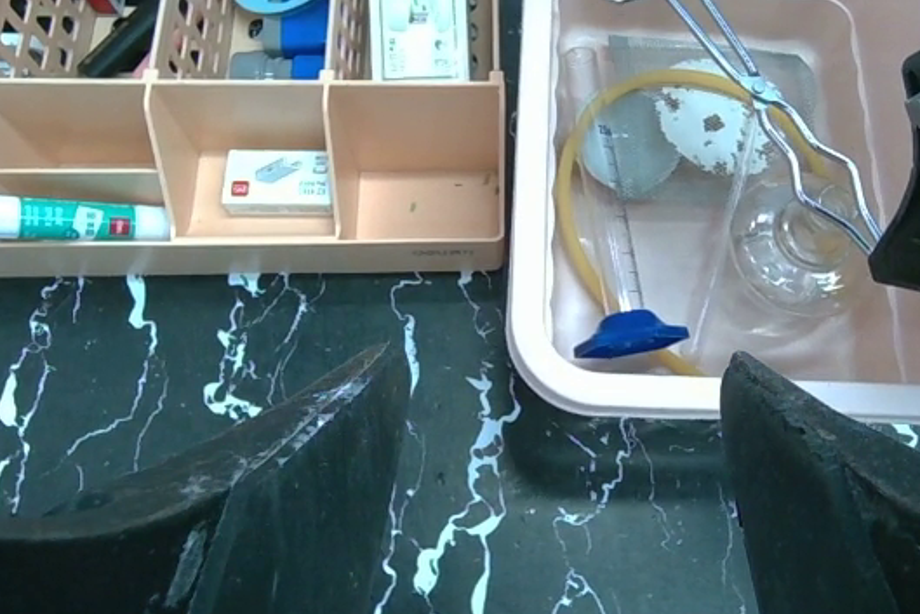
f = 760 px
**Question:** Would the gripper need to travel left to come in line with the metal tweezers at column 760, row 89, which stays still?
[a] No
[b] Yes
**Answer:** [a]

**Question:** Is the yellow tube at column 653, row 80 positioned on the left of my jaws?
[a] No
[b] Yes
**Answer:** [a]

